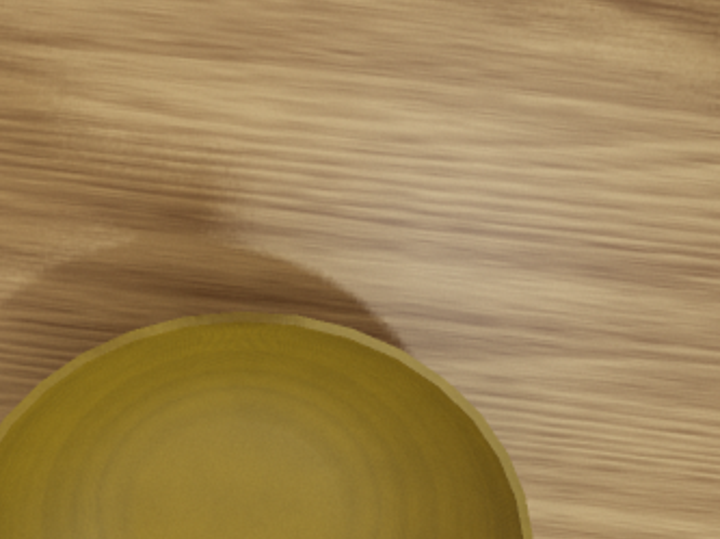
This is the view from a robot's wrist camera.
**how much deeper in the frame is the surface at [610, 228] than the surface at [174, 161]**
approx. 3.6 cm

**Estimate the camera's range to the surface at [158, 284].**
approx. 23.9 cm

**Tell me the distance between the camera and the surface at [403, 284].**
approx. 25.7 cm

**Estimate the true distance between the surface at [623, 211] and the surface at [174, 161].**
approx. 15.1 cm

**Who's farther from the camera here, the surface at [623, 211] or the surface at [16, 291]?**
the surface at [623, 211]

